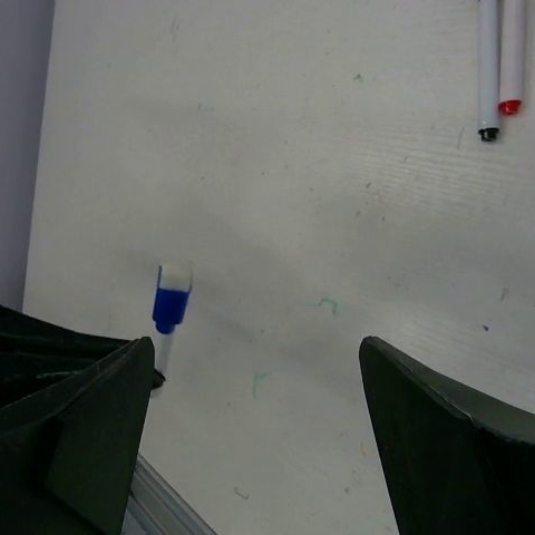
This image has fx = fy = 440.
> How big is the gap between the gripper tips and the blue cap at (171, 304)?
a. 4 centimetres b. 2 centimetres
a.
